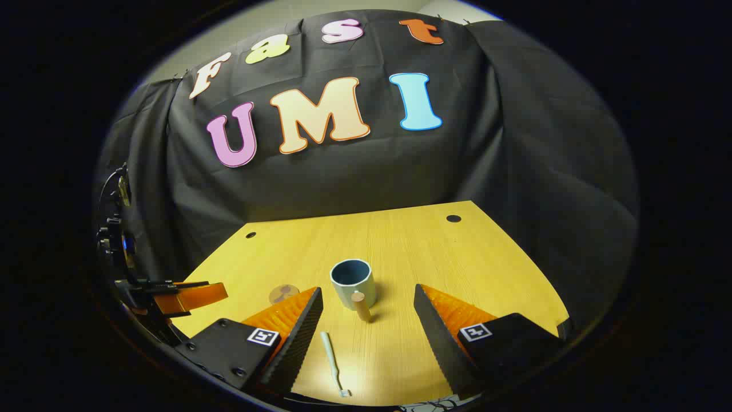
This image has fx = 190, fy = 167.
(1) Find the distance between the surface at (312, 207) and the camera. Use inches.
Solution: The surface at (312, 207) sits about 30.4 in away.
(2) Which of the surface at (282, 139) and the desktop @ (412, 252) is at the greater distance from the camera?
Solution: My answer is the surface at (282, 139).
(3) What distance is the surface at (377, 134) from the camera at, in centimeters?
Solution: 64.8 cm, roughly.
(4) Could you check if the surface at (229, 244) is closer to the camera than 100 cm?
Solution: Yes
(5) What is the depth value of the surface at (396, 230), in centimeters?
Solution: 57.0 cm from the camera.
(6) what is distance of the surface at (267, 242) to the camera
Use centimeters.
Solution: Approximately 60.5 cm.
